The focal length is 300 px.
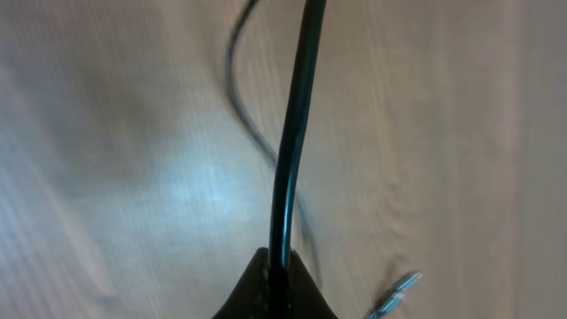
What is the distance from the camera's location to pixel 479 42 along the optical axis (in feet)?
1.190

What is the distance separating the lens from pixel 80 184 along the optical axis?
0.193 meters

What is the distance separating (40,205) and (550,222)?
608mm

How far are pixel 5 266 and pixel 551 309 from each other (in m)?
0.688

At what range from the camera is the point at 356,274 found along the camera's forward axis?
1.058 feet

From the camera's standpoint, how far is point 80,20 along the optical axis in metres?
0.180

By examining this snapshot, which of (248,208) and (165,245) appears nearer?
(165,245)

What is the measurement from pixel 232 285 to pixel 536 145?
0.459m

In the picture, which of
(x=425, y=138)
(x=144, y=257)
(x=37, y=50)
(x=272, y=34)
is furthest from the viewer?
(x=425, y=138)

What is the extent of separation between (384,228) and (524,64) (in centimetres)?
31.1

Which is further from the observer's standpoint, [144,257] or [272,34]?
[272,34]

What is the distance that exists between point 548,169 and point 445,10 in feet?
0.932

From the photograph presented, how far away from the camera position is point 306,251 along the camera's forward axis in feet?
0.938

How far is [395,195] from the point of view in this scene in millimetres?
332

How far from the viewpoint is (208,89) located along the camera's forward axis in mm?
222

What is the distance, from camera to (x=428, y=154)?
0.348 m

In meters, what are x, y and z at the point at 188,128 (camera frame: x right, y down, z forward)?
(-0.070, -0.023, 0.219)

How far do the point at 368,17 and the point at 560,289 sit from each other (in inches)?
20.02

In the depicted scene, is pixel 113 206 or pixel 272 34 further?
pixel 272 34

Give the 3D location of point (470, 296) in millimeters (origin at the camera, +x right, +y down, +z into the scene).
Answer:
(277, 203, 441)

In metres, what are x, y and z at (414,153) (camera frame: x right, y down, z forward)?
(0.148, -0.007, 0.337)

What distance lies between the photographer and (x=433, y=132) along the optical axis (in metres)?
0.348

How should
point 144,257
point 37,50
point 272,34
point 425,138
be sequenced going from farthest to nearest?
point 425,138 > point 272,34 > point 144,257 > point 37,50
